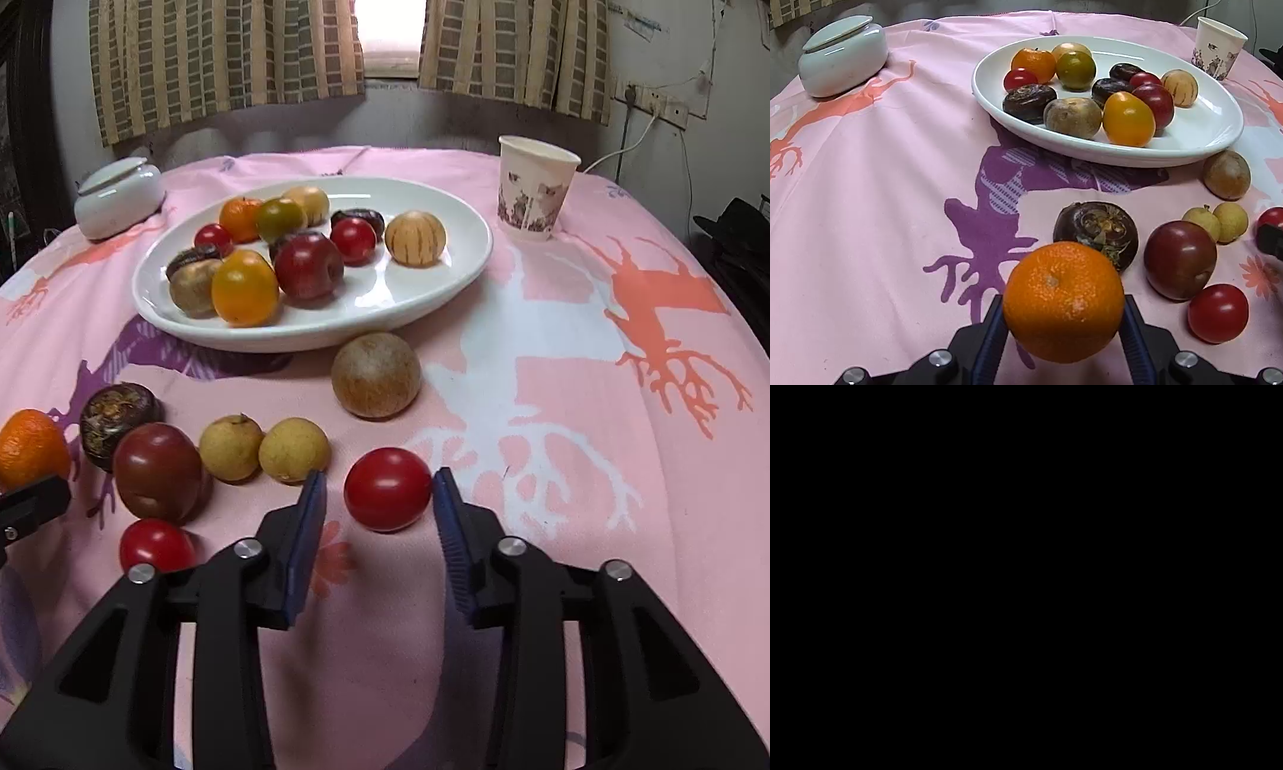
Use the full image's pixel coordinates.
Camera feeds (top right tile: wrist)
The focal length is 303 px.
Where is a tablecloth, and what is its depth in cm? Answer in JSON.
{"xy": [866, 232], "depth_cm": 16.3}
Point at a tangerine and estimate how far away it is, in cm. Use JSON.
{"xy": [1064, 302], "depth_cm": 9.5}
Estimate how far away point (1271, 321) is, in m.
0.145
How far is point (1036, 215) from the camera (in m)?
0.181
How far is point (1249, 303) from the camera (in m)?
0.152
